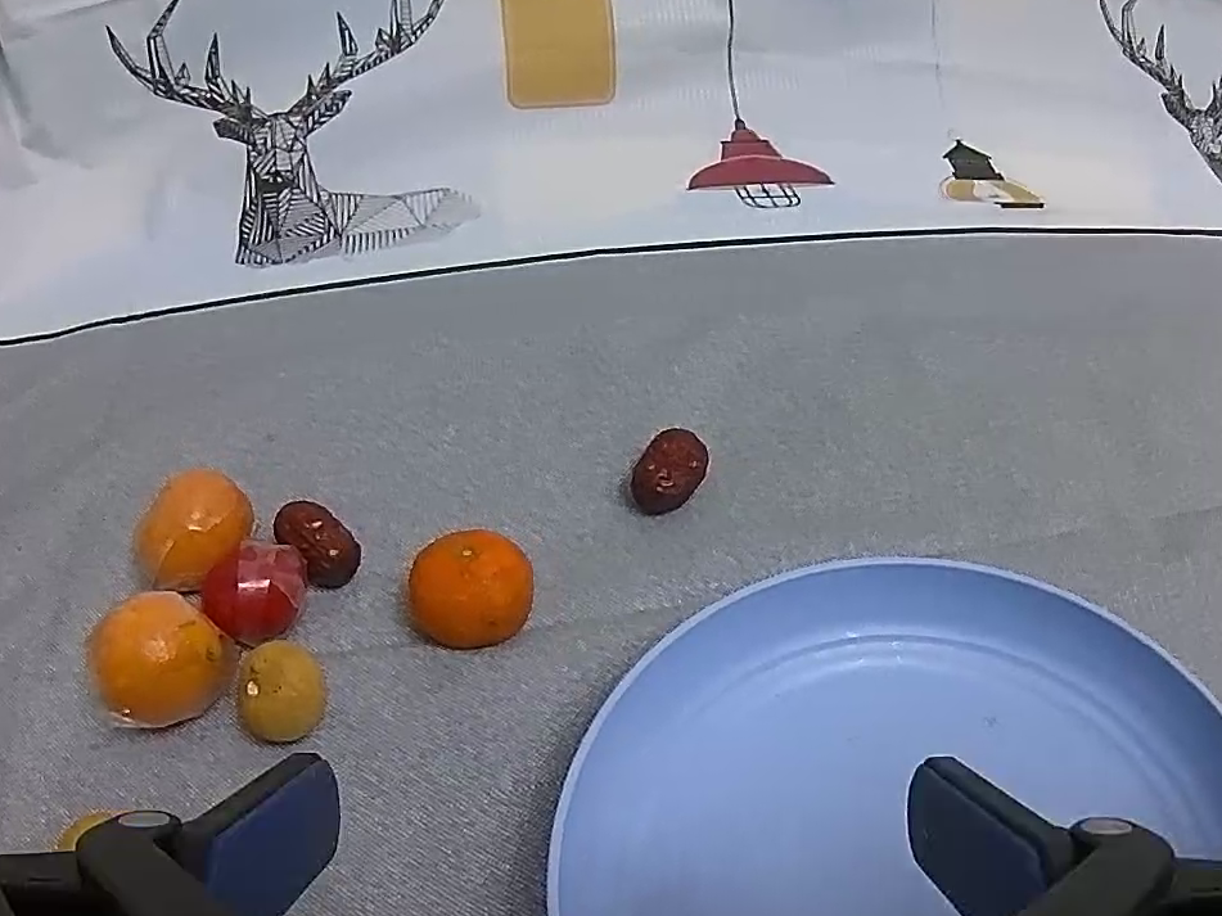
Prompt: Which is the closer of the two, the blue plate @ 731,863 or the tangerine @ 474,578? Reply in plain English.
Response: Of the blue plate @ 731,863 and the tangerine @ 474,578, the one in front from the camera's view is the blue plate.

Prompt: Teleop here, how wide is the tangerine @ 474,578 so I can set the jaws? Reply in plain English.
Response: To grasp the tangerine @ 474,578, the gripper must open about 37 millimetres.

